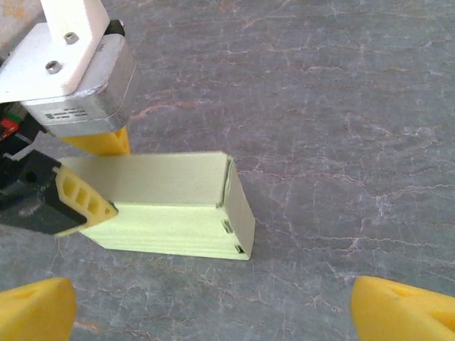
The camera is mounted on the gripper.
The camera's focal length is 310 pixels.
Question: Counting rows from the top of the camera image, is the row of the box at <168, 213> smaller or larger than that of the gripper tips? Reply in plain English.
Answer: The row number is smaller for the box at <168, 213>.

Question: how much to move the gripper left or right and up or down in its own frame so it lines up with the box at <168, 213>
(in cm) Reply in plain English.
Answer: Shift 2.9 centimeters left and 4.2 centimeters down.

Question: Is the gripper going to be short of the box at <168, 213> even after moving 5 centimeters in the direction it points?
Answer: Yes.

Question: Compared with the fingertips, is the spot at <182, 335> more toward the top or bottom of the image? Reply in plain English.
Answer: The spot at <182, 335> is nearer the bottom of the image than the fingertips.

